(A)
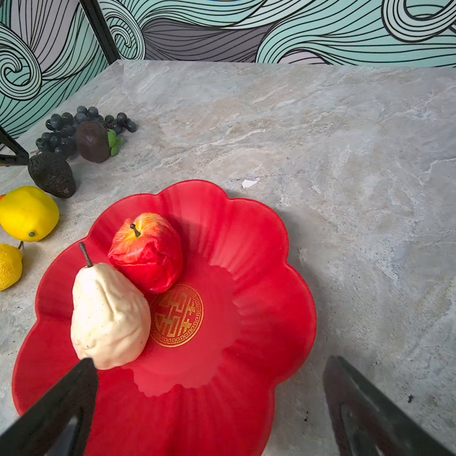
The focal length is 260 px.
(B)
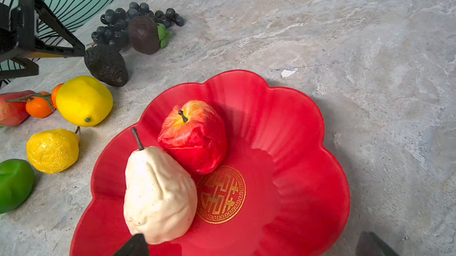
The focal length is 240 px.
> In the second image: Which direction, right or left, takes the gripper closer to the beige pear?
left
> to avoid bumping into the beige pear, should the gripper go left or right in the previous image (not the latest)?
right
